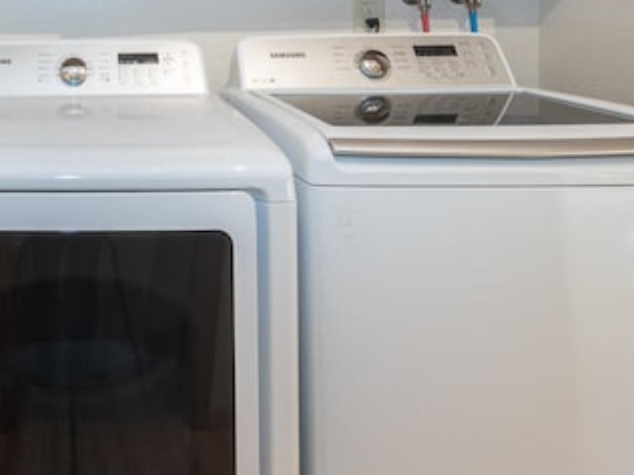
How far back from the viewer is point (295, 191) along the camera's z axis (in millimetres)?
1146

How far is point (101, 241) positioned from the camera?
1092 mm

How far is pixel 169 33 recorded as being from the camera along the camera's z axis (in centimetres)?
206

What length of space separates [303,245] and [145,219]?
0.71 ft

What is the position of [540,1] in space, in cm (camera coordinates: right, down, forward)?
(58, -62, 214)

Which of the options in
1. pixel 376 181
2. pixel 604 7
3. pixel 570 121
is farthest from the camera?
pixel 604 7

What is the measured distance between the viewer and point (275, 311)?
1.12 meters

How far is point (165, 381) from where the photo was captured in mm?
1116

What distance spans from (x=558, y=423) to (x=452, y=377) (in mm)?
158

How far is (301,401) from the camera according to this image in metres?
1.16

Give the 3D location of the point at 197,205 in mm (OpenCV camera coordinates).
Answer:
(-161, -43, 1098)

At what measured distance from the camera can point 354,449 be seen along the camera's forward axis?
113 centimetres

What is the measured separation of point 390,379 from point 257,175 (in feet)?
1.08

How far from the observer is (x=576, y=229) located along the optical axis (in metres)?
1.13

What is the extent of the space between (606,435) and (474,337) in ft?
0.74

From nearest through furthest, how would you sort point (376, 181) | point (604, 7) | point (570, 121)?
point (376, 181)
point (570, 121)
point (604, 7)

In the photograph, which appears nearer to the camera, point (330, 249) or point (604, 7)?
point (330, 249)

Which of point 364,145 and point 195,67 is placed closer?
point 364,145

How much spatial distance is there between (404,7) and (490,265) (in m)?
1.17

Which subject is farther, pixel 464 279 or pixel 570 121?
pixel 570 121

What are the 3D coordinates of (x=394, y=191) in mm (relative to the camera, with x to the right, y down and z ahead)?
(103, -63, 1111)

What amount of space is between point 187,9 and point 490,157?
3.91 feet

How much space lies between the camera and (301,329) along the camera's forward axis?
1142 mm
